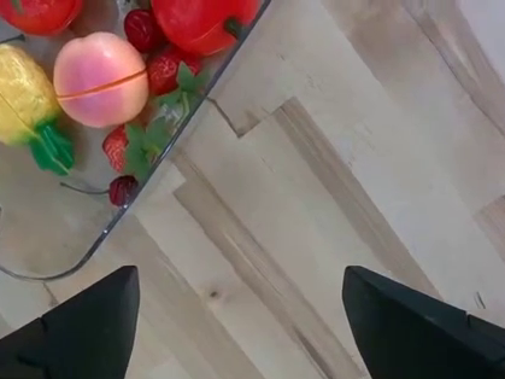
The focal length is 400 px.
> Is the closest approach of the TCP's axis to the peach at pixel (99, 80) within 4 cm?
No.
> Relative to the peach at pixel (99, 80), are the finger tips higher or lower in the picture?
Lower.
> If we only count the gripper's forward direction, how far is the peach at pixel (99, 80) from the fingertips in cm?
Approx. 12.6 cm.
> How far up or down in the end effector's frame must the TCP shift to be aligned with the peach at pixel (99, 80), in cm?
Up: 5.0 cm.
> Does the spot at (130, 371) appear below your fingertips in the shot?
Yes.
